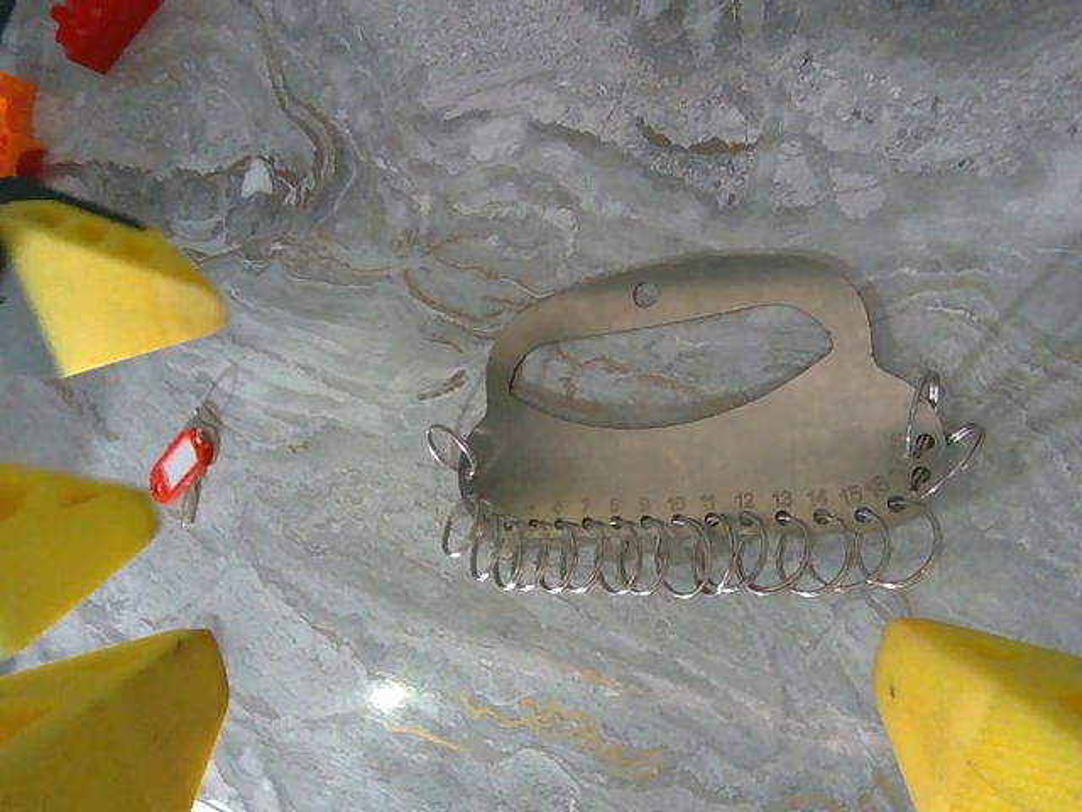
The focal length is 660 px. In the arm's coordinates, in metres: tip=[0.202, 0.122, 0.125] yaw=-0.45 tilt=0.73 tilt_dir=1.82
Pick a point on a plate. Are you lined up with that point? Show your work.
Plate: pixel (677, 457)
Spot straight below the gripper: (742, 557)
Offset right in the picture ≈ -0.017 m
Offset up in the picture ≈ 0.029 m
Picture right, in the arm's axes = (cos(yaw), sin(yaw)) = (cos(-0.45), sin(-0.45)) = (0.900, -0.435)
Picture up, in the arm's axes = (-sin(yaw), cos(yaw)) = (0.435, 0.900)
Move = offset right × picture right + offset up × picture up = -0.017 × (0.900, -0.435) + 0.029 × (0.435, 0.900) = (-0.003, 0.033) m
Goal = tip + move = (0.202, 0.122) + (-0.003, 0.033) = (0.199, 0.155) m
Length of the move = √((-0.003)² + 0.033²) = 0.033 m
Lined up (within 0.02 m)? 0.033 ≥ 0.02, so no
